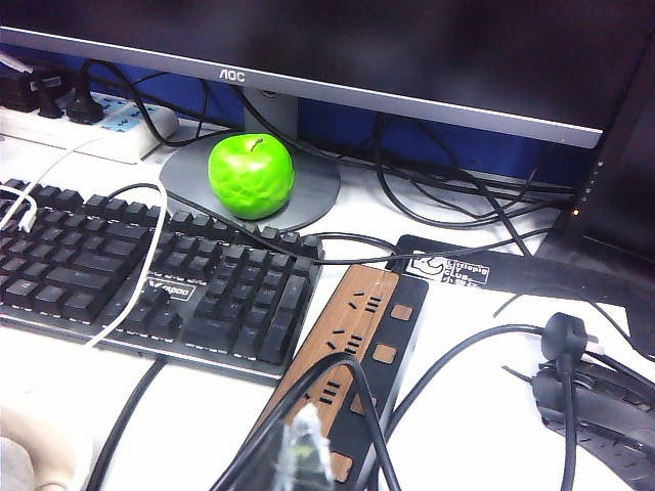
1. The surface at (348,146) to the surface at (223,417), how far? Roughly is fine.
Looks like 38 centimetres.
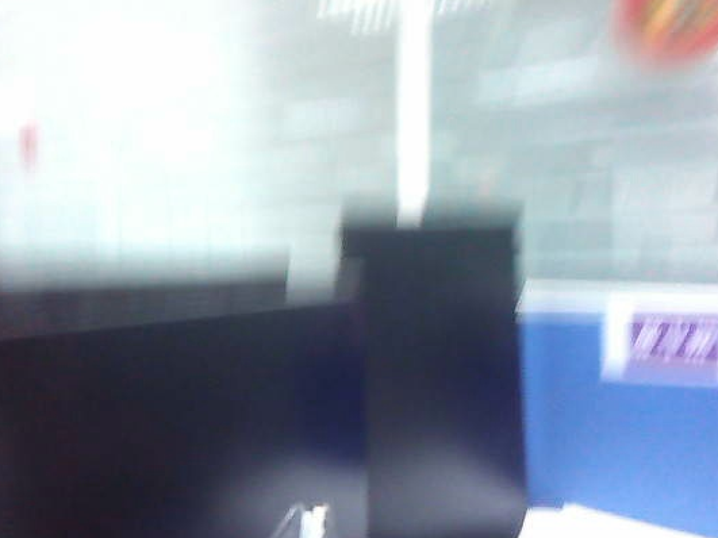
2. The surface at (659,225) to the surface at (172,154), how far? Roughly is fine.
Looks like 101 centimetres.
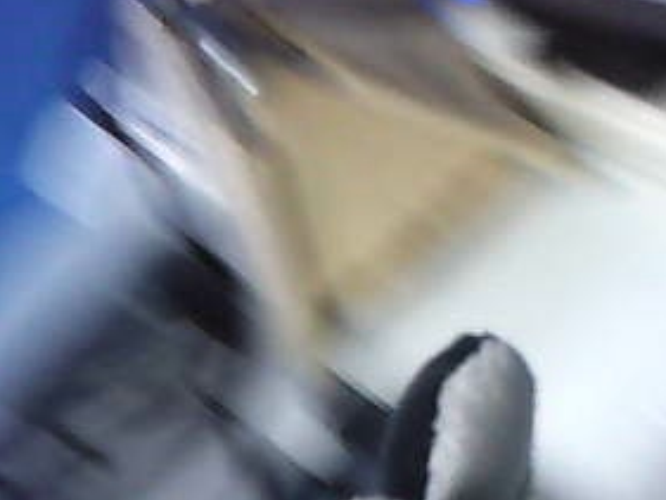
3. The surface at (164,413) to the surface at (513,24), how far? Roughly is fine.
Looks like 20 centimetres.
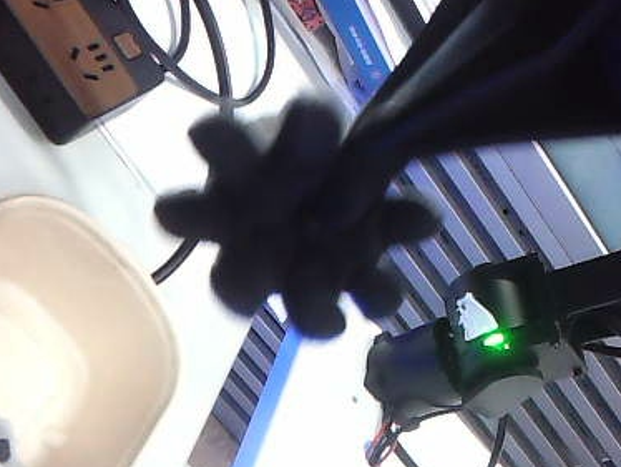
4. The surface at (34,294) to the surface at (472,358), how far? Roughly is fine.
Looks like 27 centimetres.
